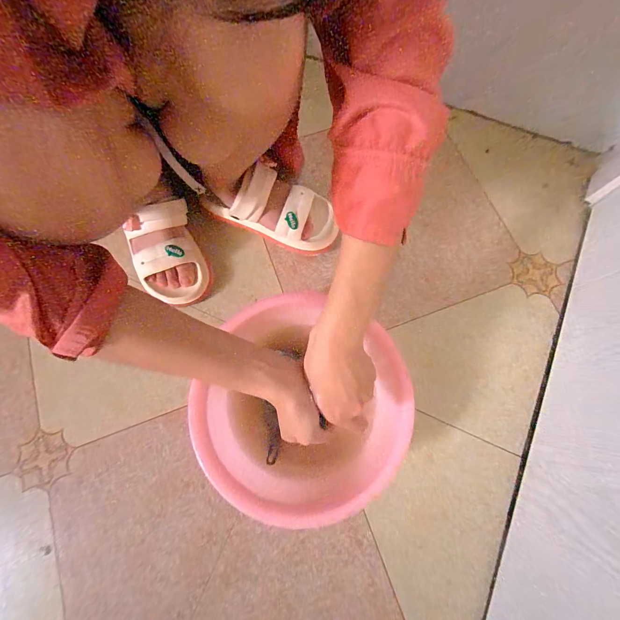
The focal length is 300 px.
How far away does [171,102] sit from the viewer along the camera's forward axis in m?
0.243

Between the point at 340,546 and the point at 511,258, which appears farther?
the point at 511,258

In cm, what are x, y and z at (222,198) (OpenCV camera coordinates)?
(-14.8, -18.9, 51.1)

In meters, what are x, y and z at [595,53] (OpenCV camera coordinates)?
(0.574, -0.515, 0.606)

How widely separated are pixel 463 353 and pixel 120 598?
625 millimetres

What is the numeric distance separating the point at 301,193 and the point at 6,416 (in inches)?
24.08

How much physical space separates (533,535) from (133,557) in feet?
1.798

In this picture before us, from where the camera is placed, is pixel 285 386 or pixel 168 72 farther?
pixel 285 386

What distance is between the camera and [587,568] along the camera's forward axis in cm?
32.1

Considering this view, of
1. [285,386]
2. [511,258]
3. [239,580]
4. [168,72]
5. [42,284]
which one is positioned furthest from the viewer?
[511,258]

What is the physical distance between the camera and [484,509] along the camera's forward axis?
44.1 cm

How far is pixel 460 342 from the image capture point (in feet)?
1.677

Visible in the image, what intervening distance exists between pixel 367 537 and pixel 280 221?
49.2 cm

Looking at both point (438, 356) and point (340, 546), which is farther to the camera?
point (438, 356)

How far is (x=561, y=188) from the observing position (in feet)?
2.002

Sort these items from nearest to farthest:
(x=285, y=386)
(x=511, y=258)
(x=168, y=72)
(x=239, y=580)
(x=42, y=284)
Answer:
(x=42, y=284) < (x=168, y=72) < (x=285, y=386) < (x=239, y=580) < (x=511, y=258)

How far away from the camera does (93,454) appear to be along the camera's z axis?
47.0 centimetres

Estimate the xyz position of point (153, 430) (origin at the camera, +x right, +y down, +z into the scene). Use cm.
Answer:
(-24.7, 19.0, 47.7)

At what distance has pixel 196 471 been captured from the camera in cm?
46.3

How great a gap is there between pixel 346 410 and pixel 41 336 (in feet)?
0.864

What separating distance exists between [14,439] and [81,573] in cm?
22.8

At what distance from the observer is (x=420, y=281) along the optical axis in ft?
1.774

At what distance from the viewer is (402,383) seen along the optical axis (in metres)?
0.394
